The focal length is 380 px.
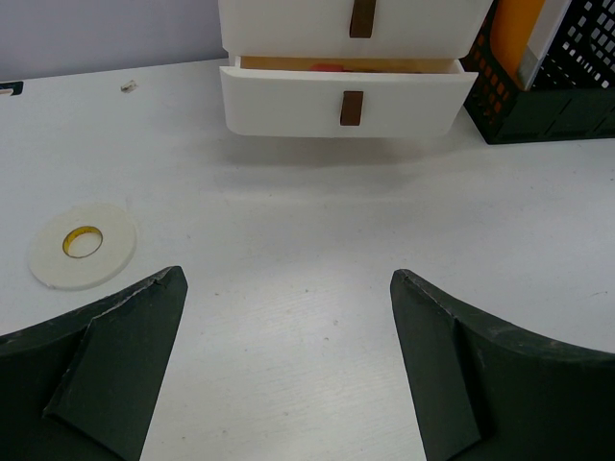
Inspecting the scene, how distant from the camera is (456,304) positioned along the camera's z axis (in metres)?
0.102

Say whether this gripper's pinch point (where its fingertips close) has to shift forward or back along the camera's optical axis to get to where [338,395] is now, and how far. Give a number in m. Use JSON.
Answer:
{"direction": "forward", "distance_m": 0.196}

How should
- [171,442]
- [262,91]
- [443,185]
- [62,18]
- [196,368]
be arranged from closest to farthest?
[171,442], [196,368], [262,91], [443,185], [62,18]

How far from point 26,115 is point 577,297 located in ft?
2.464

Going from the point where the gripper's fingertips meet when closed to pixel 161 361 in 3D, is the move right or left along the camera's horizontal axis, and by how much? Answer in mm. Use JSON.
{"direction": "left", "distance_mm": 42}

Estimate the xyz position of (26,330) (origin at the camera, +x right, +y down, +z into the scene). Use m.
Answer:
(-0.062, 0.022, 0.085)

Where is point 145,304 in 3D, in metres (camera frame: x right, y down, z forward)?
(-0.047, 0.022, 0.114)

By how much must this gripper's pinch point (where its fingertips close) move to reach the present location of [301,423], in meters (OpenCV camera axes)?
(0.006, 0.150, 0.181)

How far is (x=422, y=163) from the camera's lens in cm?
52.5

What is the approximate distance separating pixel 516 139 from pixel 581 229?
161 millimetres

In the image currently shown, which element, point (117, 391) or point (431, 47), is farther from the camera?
point (431, 47)

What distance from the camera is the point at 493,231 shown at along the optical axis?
0.463 meters

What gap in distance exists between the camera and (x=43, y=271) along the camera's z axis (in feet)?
1.285

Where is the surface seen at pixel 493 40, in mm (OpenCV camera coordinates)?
(275, -275, 531)

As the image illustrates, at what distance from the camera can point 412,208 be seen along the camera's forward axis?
0.477m

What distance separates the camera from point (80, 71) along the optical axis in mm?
605

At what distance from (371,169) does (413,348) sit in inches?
16.32

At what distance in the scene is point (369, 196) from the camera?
0.485 metres

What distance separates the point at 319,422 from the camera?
0.331 m

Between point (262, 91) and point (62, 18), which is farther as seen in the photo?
point (62, 18)

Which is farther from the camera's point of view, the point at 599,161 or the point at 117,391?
the point at 599,161

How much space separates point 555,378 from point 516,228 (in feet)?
1.570

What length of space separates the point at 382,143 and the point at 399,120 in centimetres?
12.0

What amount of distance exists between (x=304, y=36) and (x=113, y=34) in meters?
0.374

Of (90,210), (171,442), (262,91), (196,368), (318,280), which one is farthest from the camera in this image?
(90,210)

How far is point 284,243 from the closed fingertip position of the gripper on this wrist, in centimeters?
28.7

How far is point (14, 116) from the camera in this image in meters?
0.531
